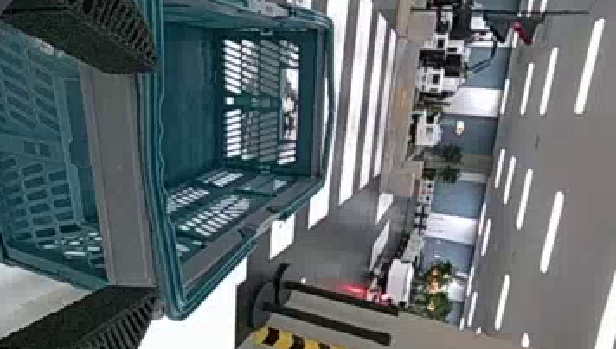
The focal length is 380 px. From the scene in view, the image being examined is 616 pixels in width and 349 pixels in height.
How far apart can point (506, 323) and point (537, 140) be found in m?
3.664

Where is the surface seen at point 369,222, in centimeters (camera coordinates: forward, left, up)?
(611.7, -99.2, -77.6)

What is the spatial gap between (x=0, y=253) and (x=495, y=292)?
10.103 meters

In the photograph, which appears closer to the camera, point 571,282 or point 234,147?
point 234,147

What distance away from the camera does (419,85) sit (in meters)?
8.572

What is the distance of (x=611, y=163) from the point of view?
4024 millimetres

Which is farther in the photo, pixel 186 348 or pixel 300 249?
pixel 300 249

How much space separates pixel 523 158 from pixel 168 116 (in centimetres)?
952.5

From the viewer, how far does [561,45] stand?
6.792 m

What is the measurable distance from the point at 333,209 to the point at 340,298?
1.340 m

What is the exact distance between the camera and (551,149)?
6406 mm

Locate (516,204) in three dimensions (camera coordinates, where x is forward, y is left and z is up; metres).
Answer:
(8.374, -4.617, -0.676)

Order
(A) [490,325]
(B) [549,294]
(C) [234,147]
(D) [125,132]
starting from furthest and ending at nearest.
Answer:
1. (A) [490,325]
2. (B) [549,294]
3. (C) [234,147]
4. (D) [125,132]

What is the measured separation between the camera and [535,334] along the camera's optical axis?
5.545 m

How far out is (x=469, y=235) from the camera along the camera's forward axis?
13.985 m

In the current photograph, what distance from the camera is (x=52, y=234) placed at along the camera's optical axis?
0.244 metres

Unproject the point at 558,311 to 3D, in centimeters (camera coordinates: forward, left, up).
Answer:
(485.1, -322.6, -178.2)

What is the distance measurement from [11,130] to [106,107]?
9.1 cm

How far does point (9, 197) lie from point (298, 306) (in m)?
3.021

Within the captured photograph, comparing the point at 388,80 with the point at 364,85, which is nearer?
the point at 364,85

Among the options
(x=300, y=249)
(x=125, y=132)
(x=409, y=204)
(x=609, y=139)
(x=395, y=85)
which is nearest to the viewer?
(x=125, y=132)

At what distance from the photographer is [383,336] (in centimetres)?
225.9

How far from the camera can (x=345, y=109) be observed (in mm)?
3818
